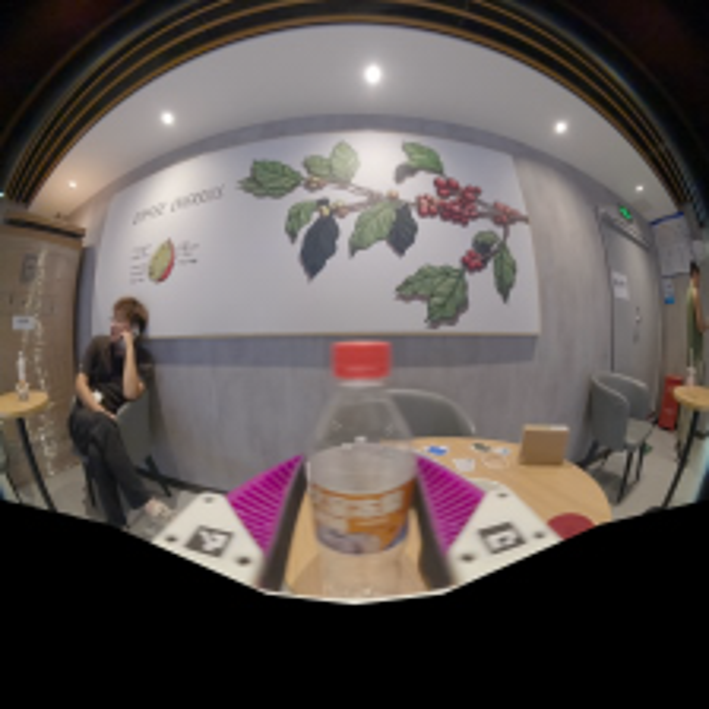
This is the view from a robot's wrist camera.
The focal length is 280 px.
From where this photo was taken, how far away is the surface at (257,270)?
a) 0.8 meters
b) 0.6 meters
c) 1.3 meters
c

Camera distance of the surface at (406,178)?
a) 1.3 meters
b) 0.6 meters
a

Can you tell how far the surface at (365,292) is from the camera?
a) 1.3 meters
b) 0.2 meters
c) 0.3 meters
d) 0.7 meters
a

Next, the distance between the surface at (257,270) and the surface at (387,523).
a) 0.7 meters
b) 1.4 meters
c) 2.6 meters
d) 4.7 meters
b

